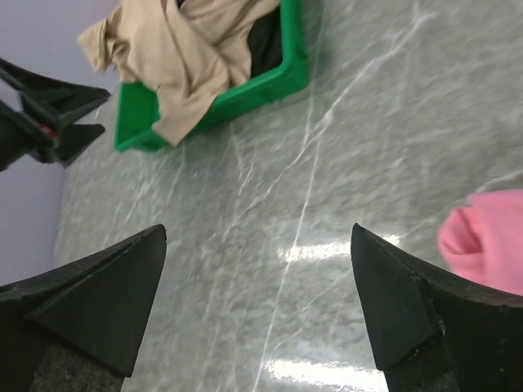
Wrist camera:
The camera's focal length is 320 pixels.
**Question:** does the tool need to go right to center on the pink t-shirt at [486, 237]
**Answer:** yes

**Question:** Looking down the gripper's axis, how far ahead of the tips is the pink t-shirt at [486, 237]? Reply in plain English.
**Answer:** 0.035 m or so.

